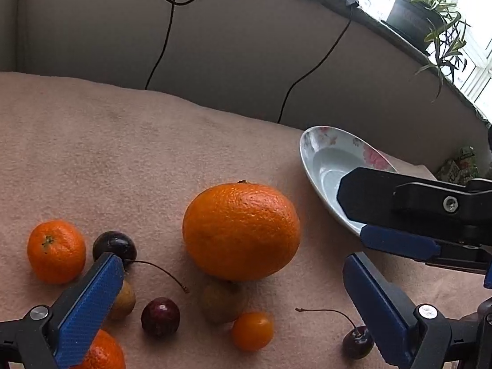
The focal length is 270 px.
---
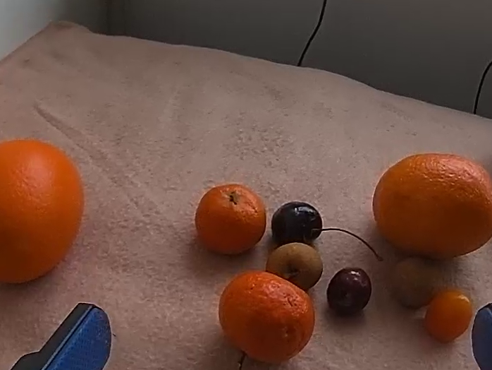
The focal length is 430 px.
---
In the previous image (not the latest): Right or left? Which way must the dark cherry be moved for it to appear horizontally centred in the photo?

Right

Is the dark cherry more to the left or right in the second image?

Right

